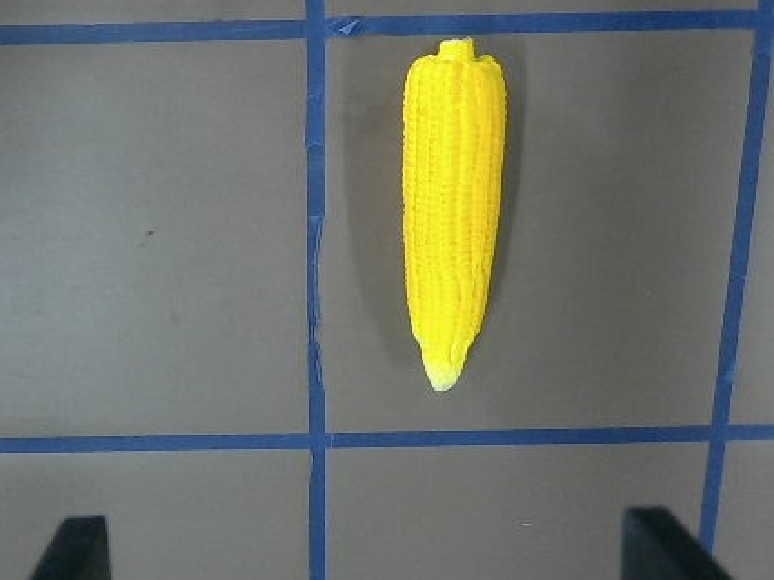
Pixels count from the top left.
40 centimetres forward along the gripper axis — would that still leave it short of the corn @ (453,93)? (yes/no)
=> No
From the jaws, how far left or right is the corn?
=> 6.0 centimetres right
Vertical misalignment, gripper frame, to the corn: how much and which way?
=> 9.6 centimetres up
